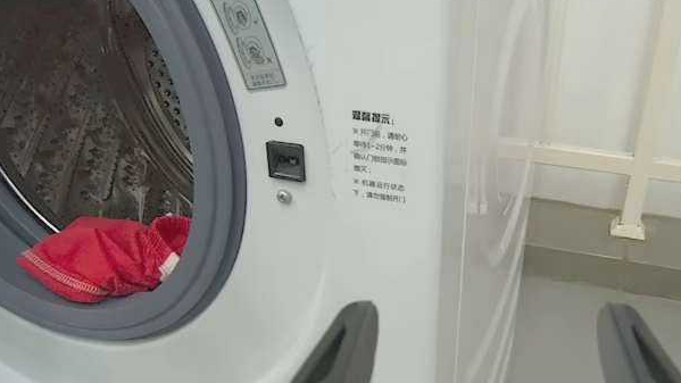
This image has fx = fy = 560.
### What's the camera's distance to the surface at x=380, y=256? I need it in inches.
11.9 in

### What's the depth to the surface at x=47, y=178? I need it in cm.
60.2 cm

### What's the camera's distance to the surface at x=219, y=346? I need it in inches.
16.1 in

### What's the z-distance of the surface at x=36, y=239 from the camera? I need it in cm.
54.1 cm

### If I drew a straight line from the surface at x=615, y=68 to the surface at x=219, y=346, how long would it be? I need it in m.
0.902 m

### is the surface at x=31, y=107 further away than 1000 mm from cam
Nope

